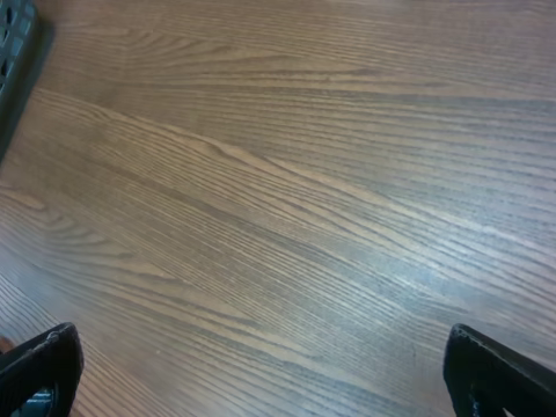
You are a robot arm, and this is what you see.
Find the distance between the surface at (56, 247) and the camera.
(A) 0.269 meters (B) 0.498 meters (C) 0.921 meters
B
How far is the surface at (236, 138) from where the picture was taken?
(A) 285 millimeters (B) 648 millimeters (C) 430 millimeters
C
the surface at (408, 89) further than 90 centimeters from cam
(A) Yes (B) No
B
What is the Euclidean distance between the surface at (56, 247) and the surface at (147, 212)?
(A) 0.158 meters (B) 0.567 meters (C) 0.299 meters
A
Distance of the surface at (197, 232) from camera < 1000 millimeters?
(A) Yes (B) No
A
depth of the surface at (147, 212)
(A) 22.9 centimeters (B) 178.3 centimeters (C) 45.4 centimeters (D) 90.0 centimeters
C
